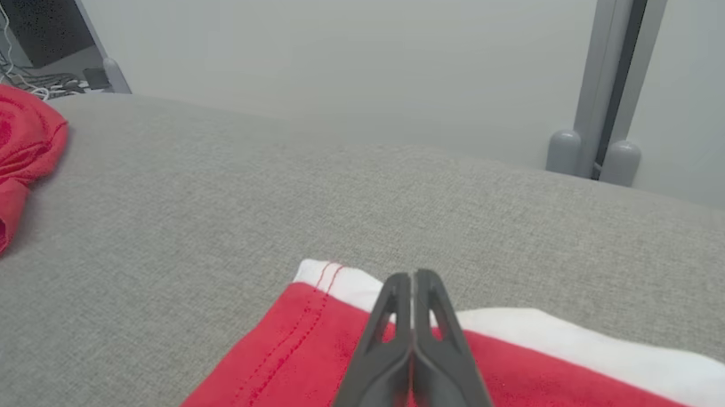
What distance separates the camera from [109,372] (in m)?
0.174

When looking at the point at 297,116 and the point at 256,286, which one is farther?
the point at 297,116

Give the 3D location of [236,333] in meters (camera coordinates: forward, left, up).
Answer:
(0.181, 0.051, -0.053)

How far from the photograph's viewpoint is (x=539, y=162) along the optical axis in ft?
1.941

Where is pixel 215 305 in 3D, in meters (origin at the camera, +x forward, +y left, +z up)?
(0.195, 0.064, -0.045)

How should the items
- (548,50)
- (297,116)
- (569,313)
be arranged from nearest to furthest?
1. (569,313)
2. (548,50)
3. (297,116)

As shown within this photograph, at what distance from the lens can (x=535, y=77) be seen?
531mm

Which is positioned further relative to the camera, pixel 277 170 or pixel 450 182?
pixel 277 170

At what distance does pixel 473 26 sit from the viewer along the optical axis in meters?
0.539

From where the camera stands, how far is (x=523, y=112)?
1.855 feet

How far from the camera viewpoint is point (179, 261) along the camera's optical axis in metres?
0.223

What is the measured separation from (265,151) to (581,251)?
0.219 m

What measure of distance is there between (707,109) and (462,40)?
0.943ft

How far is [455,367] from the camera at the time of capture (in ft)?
0.227

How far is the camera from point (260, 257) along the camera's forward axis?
0.718 ft

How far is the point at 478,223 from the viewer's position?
22.5 cm

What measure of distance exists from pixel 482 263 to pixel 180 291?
0.455ft

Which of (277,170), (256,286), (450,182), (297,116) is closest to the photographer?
(256,286)

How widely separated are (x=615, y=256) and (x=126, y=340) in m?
0.218

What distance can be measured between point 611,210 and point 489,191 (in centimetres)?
6.7

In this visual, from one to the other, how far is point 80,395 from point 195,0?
0.744 metres

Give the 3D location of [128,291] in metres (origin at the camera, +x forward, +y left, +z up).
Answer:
(0.210, 0.108, -0.041)

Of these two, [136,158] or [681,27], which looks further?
[681,27]
